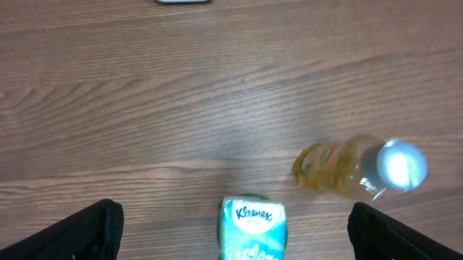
Operator: Which direction, right or left as seen by the camera, moves the teal packet at <251, 231> horizontally farther from the bottle at <354, 167>?
Robot: left
Operator: Would the left-right distance between the bottle at <354, 167> and the teal packet at <251, 231> start shrinking if the bottle at <354, 167> rolled toward the right of the picture?
Robot: no
